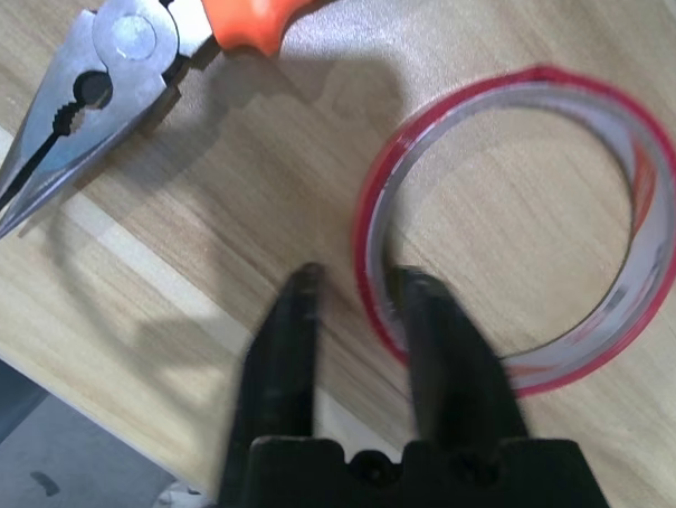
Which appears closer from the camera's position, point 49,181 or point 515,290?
point 49,181

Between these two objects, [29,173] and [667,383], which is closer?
[29,173]

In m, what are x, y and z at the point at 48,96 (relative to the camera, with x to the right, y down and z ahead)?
(-0.069, -0.038, 0.104)

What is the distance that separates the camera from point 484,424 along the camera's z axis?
7.9 cm

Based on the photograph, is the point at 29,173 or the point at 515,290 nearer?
the point at 29,173

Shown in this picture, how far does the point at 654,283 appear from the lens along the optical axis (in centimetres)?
13.5

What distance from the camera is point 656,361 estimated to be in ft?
0.47

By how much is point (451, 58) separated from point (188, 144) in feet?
0.24

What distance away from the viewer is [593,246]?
0.13 metres

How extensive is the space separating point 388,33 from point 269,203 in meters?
0.05

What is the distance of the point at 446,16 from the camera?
11.4cm

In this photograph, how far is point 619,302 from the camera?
13.8 cm

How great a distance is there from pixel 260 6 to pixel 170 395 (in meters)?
0.11

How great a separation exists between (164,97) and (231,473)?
0.300ft

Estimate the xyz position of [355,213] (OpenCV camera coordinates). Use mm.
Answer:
(5, -12, 125)

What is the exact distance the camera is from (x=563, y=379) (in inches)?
5.43

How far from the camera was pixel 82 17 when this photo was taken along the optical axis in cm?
10.0

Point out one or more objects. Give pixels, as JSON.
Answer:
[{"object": "red tape ring", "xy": [522, 218]}]
